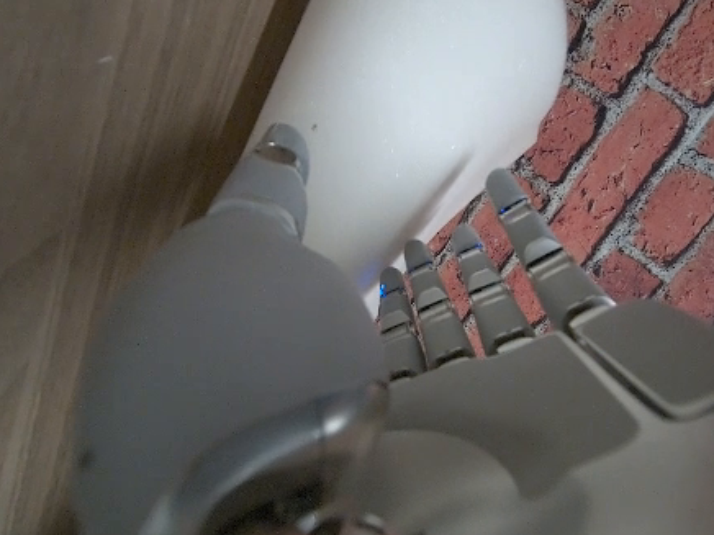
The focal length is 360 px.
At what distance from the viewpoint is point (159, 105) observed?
5.66 inches

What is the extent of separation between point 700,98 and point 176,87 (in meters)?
0.44

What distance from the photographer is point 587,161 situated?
36.1 cm

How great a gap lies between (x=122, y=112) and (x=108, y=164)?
0.060ft

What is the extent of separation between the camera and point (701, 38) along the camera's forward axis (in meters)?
0.31

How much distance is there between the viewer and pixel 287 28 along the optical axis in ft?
0.56

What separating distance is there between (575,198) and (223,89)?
357mm

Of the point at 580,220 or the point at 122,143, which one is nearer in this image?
the point at 122,143

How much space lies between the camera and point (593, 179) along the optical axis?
359mm

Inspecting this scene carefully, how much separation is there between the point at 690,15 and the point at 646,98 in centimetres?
7.4

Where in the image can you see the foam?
(411, 84)

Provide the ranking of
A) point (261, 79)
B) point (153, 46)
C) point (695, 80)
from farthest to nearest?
1. point (695, 80)
2. point (261, 79)
3. point (153, 46)

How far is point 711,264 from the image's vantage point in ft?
1.06

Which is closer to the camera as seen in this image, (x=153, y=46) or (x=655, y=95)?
(x=153, y=46)

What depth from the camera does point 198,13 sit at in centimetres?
13.6

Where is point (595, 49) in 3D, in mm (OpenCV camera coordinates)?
(243, -204, 347)

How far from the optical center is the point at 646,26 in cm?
32.7

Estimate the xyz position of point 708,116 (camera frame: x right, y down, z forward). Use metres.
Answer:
(0.338, -0.134, 0.314)
